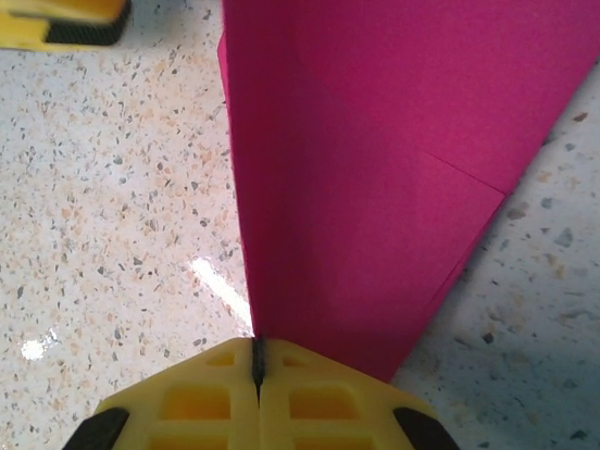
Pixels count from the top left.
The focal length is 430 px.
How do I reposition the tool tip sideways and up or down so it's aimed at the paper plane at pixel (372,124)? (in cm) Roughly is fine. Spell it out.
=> right by three centimetres / up by four centimetres
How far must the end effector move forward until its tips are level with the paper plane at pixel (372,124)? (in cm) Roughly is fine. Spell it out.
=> three centimetres
